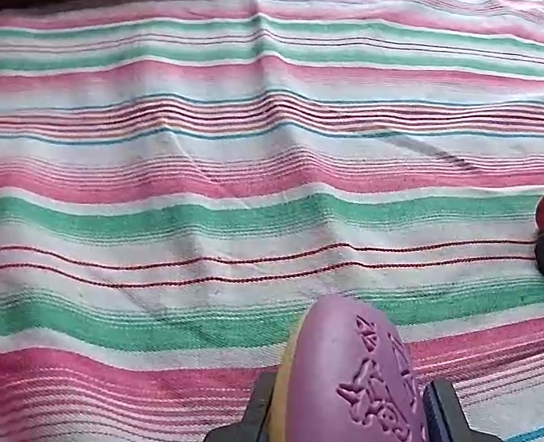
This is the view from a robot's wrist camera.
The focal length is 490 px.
Between the spot at pixel (529, 205) and the spot at pixel (205, 286), the more distant from the lens is the spot at pixel (529, 205).
The estimated distance from the spot at pixel (174, 361) to the spot at pixel (529, 205) is 16 centimeters.
The actual distance between the spot at pixel (205, 286) and the spot at pixel (178, 31) is close to 20 centimeters.
The spot at pixel (178, 31) sits 29 centimeters from the camera.
Along the camera's viewing axis, the spot at pixel (500, 20) is 37 centimeters out.
In this image, the depth of the spot at pixel (513, 62) is roughly 31 centimeters.
The camera sees the spot at pixel (377, 29) at a depth of 32 centimeters.
The Euclidean distance from the spot at pixel (513, 62) to the spot at pixel (500, 20) measures 9 centimeters.
